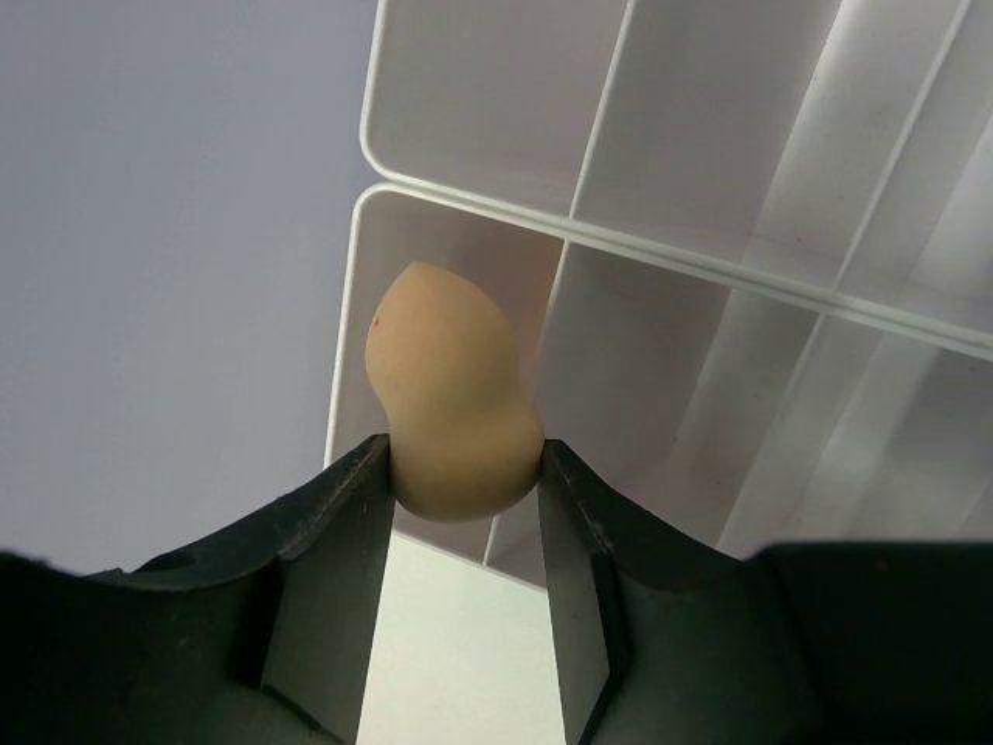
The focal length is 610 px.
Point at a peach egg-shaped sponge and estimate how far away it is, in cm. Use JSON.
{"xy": [467, 435], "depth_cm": 13.5}
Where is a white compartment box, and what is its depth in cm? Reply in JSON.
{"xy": [719, 205], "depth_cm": 17.8}
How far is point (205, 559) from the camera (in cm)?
7.4
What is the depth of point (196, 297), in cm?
27.8
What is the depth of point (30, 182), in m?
0.215
